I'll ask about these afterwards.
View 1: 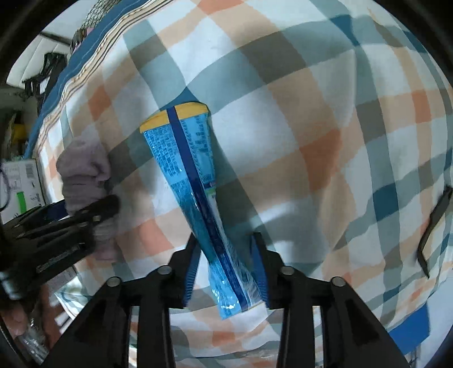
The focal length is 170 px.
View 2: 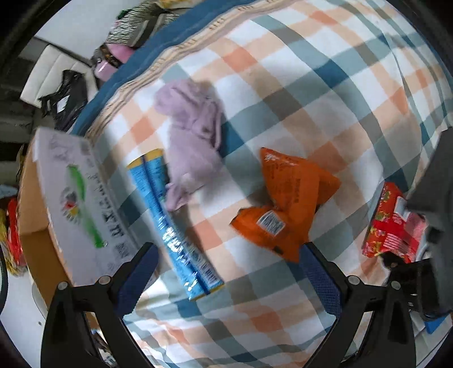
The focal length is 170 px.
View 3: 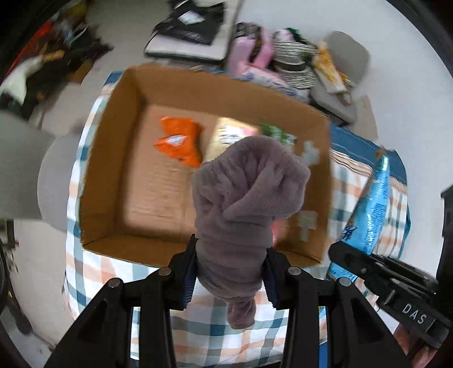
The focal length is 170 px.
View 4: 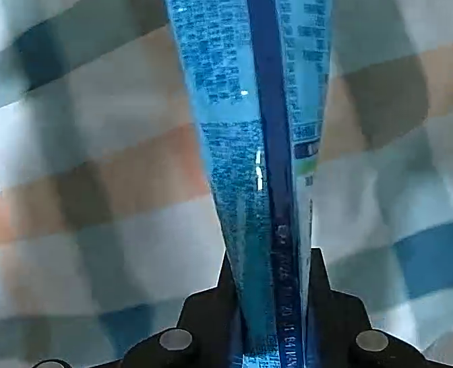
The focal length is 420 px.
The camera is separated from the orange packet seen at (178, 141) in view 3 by 8.8 inches.
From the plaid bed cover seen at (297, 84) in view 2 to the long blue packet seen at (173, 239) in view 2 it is 7.5 inches.
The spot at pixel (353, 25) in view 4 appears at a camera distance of 5.5 inches.
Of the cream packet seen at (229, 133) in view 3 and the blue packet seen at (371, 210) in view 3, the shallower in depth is the blue packet.
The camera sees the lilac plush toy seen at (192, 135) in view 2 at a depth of 5.7 inches.
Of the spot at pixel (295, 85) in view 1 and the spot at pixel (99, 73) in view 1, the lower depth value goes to the spot at pixel (295, 85) in view 1.
